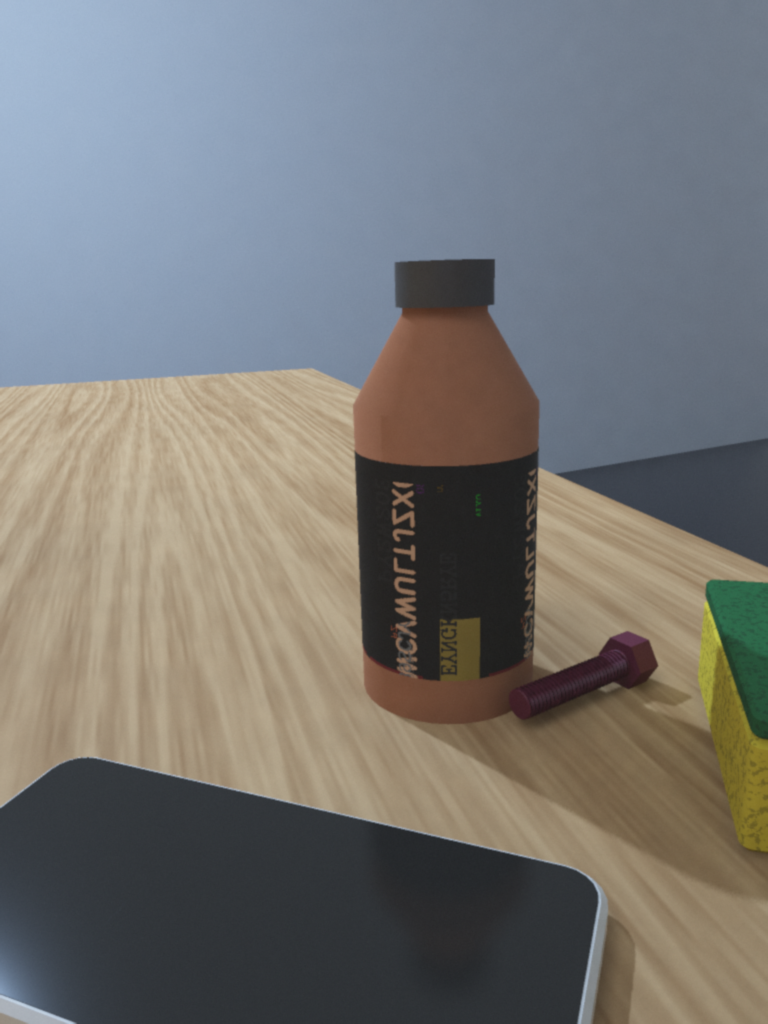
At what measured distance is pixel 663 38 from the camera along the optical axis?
4.087 m

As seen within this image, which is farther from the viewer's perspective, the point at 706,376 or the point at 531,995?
the point at 706,376

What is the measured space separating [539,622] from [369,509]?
0.111 metres

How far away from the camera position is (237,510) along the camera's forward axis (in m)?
0.492

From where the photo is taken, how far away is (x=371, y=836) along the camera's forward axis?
0.188 meters

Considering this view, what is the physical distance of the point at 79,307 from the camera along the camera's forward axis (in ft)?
10.262

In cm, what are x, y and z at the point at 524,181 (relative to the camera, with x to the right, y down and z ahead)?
(68.9, -162.2, 391.1)

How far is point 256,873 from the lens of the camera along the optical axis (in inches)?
6.98

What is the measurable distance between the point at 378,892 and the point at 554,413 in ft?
14.151

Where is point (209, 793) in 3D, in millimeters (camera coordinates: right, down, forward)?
(-45, 73, 206)

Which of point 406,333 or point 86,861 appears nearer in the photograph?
point 86,861

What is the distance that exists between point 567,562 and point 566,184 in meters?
4.094

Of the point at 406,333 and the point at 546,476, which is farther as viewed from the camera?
the point at 546,476

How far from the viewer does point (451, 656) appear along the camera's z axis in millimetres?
243

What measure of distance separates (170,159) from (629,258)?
2.470 m

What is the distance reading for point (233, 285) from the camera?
11.096 feet

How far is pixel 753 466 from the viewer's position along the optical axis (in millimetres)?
4464
